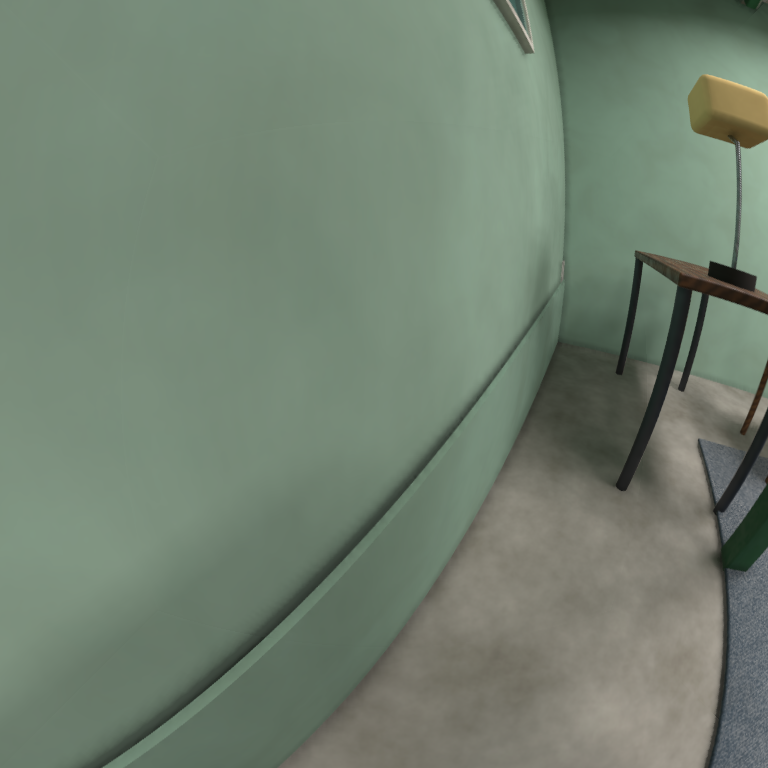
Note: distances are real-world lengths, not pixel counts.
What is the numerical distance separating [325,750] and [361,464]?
0.633 meters

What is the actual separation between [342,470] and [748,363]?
8.816 ft

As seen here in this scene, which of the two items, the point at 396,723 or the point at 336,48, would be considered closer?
the point at 336,48

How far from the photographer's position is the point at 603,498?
0.908 meters

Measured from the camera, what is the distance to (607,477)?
0.988 m

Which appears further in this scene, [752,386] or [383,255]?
[752,386]

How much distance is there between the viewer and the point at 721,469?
33.31 inches

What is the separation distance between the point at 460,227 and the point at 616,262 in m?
1.927

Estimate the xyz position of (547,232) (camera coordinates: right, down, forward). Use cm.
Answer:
(67.6, -62.7, 117.5)

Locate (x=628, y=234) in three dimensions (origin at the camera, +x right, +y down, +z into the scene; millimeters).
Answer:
(1532, -937, 1560)

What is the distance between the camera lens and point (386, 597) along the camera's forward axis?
0.478m

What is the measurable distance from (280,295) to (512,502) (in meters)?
0.979

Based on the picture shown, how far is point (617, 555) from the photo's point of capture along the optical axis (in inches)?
27.87

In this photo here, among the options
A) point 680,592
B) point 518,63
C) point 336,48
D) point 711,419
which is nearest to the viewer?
point 336,48

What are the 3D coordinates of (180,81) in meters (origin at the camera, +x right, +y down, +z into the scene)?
(-0.116, -0.173, 0.109)

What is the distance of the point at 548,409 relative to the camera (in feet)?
4.627

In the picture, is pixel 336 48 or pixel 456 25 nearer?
pixel 336 48

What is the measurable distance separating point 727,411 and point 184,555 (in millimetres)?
2358

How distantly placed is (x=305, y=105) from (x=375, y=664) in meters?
0.900

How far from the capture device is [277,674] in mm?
268

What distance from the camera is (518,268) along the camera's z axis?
0.807 meters

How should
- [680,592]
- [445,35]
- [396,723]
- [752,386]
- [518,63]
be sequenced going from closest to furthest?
[445,35] → [396,723] → [680,592] → [518,63] → [752,386]

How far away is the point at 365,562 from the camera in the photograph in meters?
0.377
